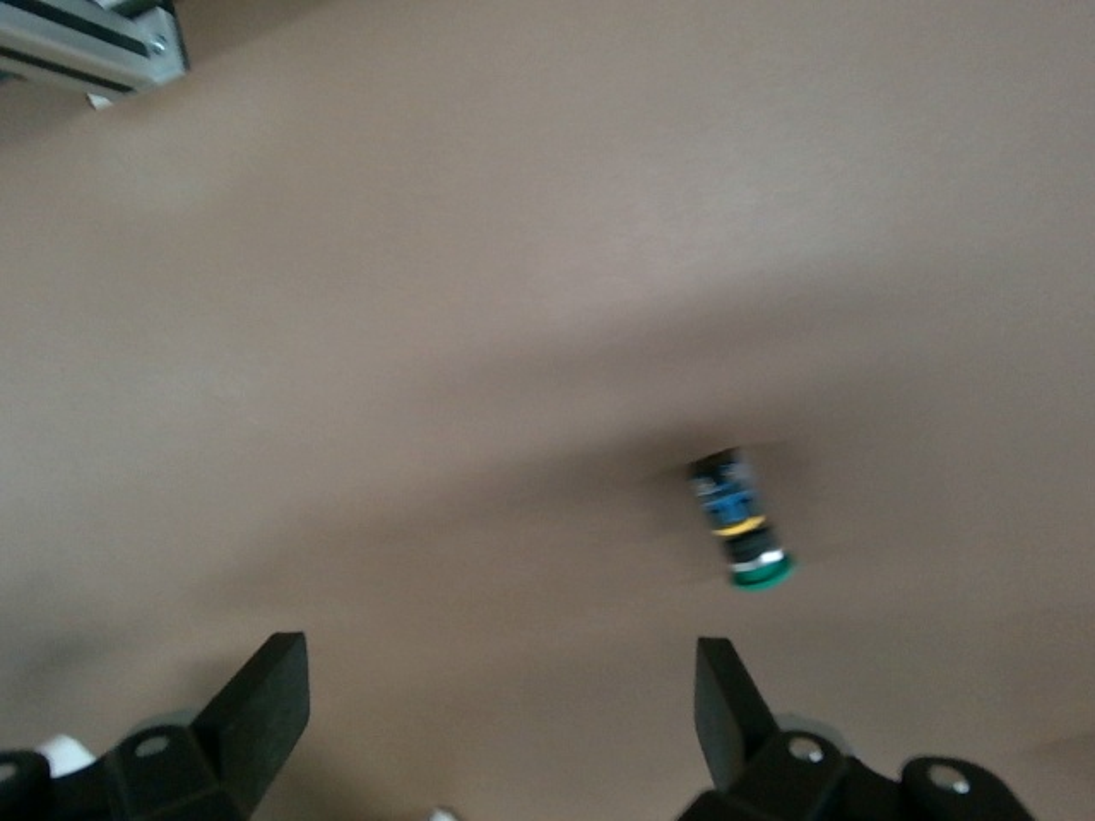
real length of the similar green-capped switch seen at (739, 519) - 3.3 inches
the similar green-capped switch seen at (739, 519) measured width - 1.2 inches
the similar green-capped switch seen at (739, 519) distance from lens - 14.8 inches
